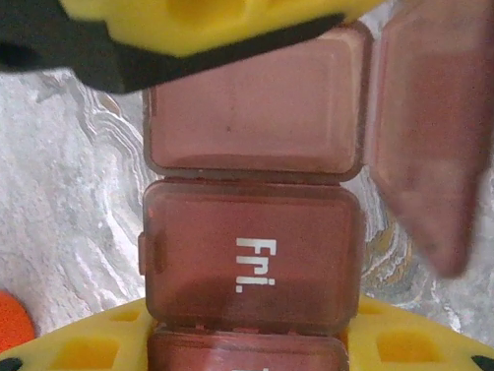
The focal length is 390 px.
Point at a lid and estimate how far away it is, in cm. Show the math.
Pixel: (237, 255)
Edges: (139, 252), (362, 261)
Apparent size = √((362 - 139)² + (261 - 252)²) = 223 px
Real size ≈ 3.9 cm
Distance from the camera = focal length · real size / apparent size = 390 · 3.9 / 223 = 6.8 cm
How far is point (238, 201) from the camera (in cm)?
6.5
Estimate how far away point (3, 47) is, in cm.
4.1
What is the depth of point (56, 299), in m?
0.183
